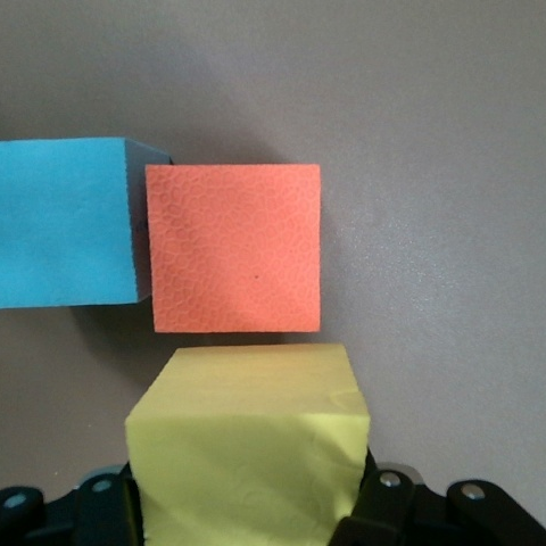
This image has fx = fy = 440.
- Any idea how wide the orange foam cube seen at (234, 228) is in inches? Digits only.
= 2.3
- What is the depth value of the light-blue cube seen at (52, 211) in inches? Digits only.
= 5.9
- What's the camera depth reading for the matte yellow foam cube seen at (247, 437) in inches? Digits only.
= 4.4
